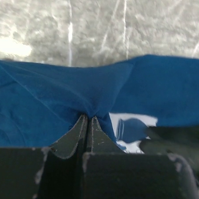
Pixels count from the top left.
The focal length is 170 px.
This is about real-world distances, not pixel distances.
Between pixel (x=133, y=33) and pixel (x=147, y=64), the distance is 7 centimetres.
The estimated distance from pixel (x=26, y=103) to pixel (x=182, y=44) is 33 centimetres.
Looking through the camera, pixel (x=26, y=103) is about 29 centimetres away.
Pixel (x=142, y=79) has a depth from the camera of 35 centimetres.
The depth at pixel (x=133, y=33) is 32 centimetres.
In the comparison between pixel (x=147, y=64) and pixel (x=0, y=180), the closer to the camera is pixel (x=0, y=180).
